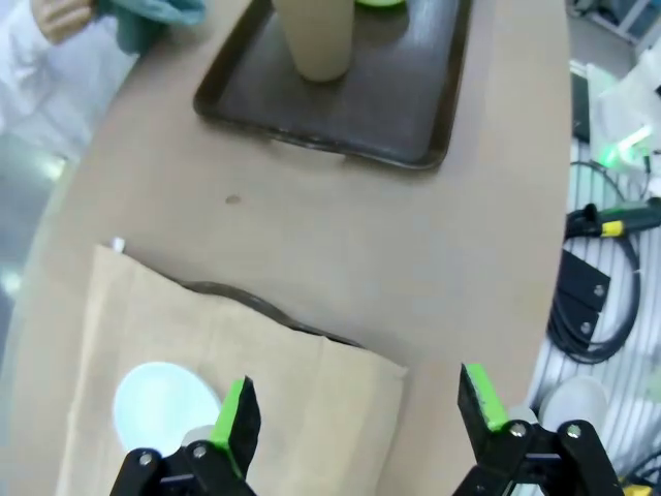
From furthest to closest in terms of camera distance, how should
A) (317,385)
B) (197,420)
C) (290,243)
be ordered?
1. (290,243)
2. (317,385)
3. (197,420)

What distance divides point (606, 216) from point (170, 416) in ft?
2.053

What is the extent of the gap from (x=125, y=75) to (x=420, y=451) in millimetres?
599

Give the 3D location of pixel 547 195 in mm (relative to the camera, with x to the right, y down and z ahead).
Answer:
(245, -65, 372)

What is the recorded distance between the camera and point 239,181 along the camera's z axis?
0.390 m

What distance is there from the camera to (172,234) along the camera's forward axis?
38.2 cm

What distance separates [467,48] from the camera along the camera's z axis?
15.16 inches

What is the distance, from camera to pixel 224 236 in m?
0.379

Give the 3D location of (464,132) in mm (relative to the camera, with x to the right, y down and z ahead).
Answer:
(151, -136, 391)

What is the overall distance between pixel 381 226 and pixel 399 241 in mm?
23

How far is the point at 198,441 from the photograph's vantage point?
0.095 metres

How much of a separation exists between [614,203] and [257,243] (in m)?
0.586

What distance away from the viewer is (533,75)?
404 mm

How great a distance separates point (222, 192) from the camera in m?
0.388

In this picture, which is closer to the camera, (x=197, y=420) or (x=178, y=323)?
(x=197, y=420)

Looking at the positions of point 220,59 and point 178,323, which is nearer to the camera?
point 178,323

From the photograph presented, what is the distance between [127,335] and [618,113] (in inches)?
31.90

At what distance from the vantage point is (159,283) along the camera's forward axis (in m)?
0.347

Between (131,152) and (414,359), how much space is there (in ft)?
1.315

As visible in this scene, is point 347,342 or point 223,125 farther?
point 223,125

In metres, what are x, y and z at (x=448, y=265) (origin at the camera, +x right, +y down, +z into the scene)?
(0.118, 0.011, 0.363)

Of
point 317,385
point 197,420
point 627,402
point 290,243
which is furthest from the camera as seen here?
point 627,402

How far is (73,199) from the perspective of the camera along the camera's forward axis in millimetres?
398
